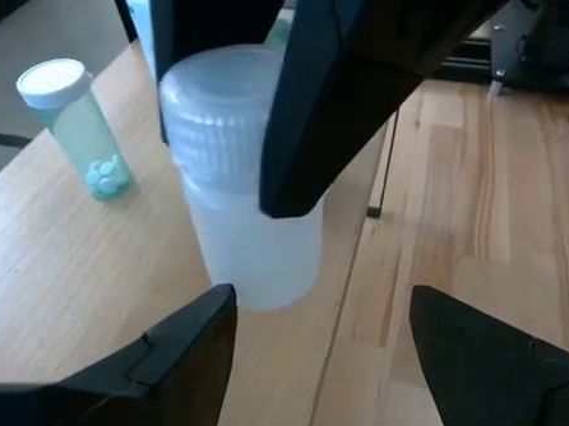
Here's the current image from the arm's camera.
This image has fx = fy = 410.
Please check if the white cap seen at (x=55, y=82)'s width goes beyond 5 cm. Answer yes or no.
No
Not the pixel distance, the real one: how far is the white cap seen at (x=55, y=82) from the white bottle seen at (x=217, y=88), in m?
About 0.114 m
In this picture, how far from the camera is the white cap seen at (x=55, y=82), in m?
About 0.164 m
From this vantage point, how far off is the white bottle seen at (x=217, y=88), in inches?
About 3.4 in
